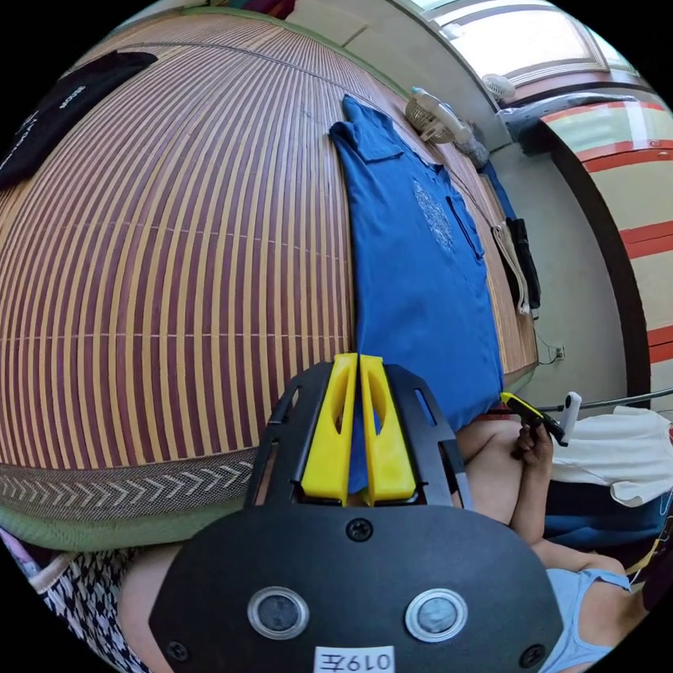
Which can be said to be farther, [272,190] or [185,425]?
[272,190]

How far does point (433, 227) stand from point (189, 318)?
0.563 m

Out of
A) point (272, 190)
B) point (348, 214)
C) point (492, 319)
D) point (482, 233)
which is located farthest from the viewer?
point (482, 233)

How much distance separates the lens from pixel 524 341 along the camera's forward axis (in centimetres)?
105.8

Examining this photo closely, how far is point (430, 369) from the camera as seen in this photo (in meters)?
0.382

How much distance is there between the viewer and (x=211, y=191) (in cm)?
20.2

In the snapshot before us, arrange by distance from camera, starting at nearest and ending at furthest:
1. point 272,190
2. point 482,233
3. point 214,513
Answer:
point 214,513 → point 272,190 → point 482,233

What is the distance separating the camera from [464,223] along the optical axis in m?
0.706

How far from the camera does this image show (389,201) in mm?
390

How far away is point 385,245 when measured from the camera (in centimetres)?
34.2

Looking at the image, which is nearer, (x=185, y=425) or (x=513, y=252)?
(x=185, y=425)

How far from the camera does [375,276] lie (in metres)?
0.323

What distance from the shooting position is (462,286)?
0.556 metres

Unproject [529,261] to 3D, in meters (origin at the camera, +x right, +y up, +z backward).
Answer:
(1.098, 0.465, -0.966)

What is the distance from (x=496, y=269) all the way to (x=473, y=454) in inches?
34.43

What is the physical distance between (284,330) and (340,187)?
263 mm

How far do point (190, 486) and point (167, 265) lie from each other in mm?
195

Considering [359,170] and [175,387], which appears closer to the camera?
[175,387]

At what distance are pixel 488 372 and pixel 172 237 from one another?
30.71 inches

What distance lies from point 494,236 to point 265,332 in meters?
1.458

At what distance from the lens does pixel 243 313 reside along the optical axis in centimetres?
20.6

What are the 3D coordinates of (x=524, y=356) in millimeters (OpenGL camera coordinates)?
(1058, -86, -989)

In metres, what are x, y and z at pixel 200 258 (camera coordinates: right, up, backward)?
(-0.130, 0.076, -0.188)
